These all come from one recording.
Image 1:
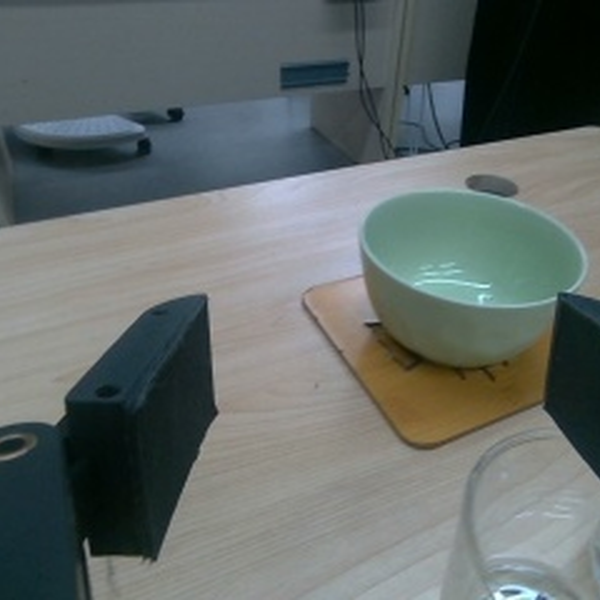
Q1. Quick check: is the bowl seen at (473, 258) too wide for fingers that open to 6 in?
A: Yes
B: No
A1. B

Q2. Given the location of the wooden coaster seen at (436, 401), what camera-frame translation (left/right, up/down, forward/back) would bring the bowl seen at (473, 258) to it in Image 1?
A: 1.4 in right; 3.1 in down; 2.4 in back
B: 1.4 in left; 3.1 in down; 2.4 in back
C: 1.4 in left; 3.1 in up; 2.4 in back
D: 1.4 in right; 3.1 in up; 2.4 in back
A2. B

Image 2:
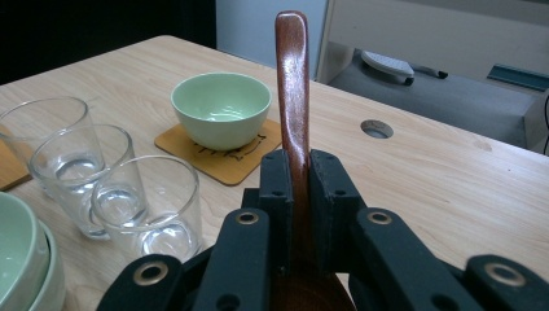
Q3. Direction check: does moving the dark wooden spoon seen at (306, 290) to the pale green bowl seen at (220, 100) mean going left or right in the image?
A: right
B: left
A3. B

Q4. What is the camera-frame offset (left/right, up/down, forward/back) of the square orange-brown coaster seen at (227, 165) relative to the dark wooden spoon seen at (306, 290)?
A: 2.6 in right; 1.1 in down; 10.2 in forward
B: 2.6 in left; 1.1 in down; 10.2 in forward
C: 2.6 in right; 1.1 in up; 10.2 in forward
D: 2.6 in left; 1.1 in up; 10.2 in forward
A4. D

